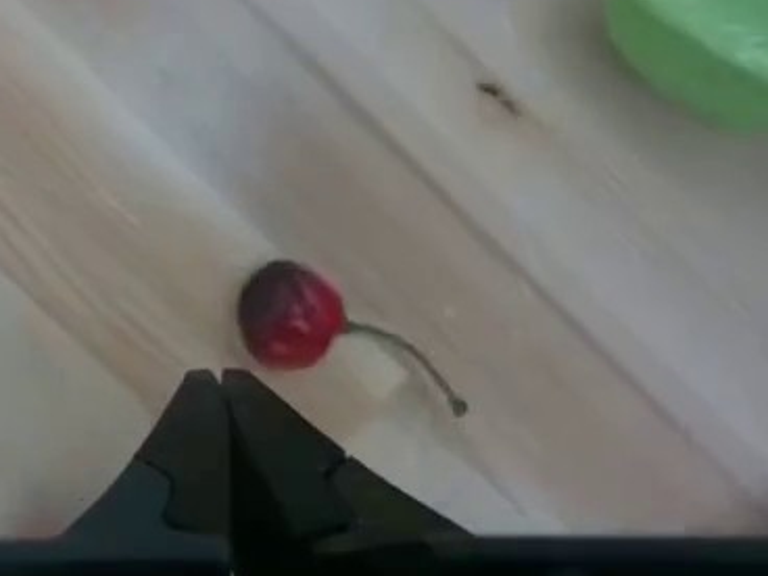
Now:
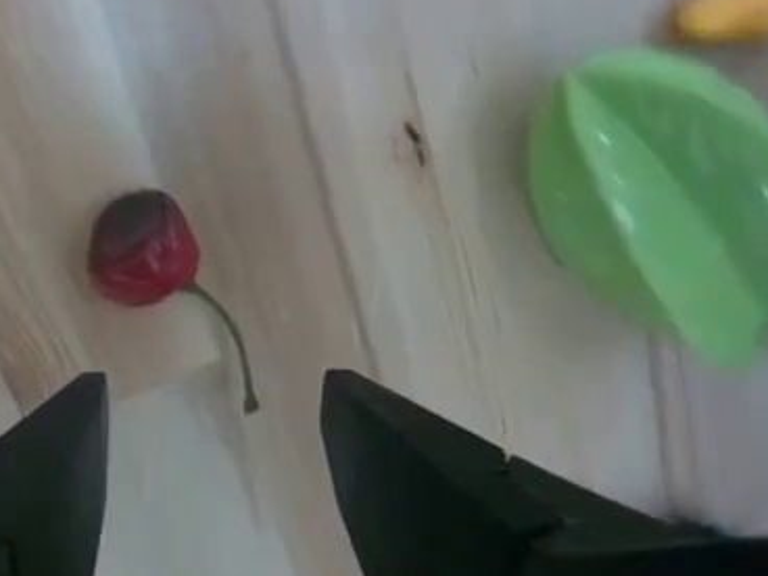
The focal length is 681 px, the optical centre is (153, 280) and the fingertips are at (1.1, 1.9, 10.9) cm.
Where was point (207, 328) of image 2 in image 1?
[381, 353]
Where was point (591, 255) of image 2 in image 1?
[739, 106]
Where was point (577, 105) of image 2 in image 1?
out of view
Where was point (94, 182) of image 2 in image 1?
[219, 276]
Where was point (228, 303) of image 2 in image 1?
[389, 323]
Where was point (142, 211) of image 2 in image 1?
[273, 286]
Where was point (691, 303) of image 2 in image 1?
out of view
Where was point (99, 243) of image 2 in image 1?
[247, 327]
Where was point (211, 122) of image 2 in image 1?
[292, 170]
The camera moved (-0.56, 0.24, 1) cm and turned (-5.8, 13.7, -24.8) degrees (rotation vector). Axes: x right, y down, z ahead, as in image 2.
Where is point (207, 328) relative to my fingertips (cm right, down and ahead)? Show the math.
Same point in image 1: (381, 353)
Lens distortion: small
Corrected for the turn = (381, 353) rotated by (5.8, -13.7, 24.8) degrees = (180, 334)
Parallax in x = 180 - 207 = -27 px
Pixels from centre = 180 - 153 = 27 px
Depth = (focal length · move right - pixels from centre · move ahead) / parallax = (681 · (-0.56) - 27 · 1) / (-27) = (-381.36 - 27) / (-27) = -408.36 / (-27) = 15.1 cm
Right of the camera = (x - centre x) · depth / focal length = (207 - 153) · 15.1 / 681 = 1.2 cm
Down from the camera = (y - centre y) · depth / focal length = (328 - 280) · 15.1 / 681 = 1.1 cm
Offset = (right, down, depth) - fingertips = (1.2, 1.1, 15.1) - (1.1, 1.9, 10.9) = (0.1, -0.8, 4.2) cm
Would the fingertips close on that exact spot? no
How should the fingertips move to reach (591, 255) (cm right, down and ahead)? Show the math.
Same point in image 1: (739, 106)
Lens distortion: small
Corrected for the turn = (739, 106) rotated by (5.8, -13.7, 24.8) degrees = (536, 262)
Parallax in x = 536 - 591 = -55 px
Pixels from centre = 536 - 153 = 383 px
Depth = (focal length · move right - pixels from centre · move ahead) / parallax = (681 · (-0.56) - 383 · 1) / (-55) = (-381.36 - 383) / (-55) = -764.36 / (-55) = 13.9 cm
Right of the camera ≈ 9.1 cm
Down from the camera ≈ -0.5 cm
Offset = (right, down, depth) - fingertips = (9.1, -0.5, 13.9) - (1.1, 1.9, 10.9) = (8.0, -2.4, 3.0) cm
Would the fingertips close on that exact spot? no
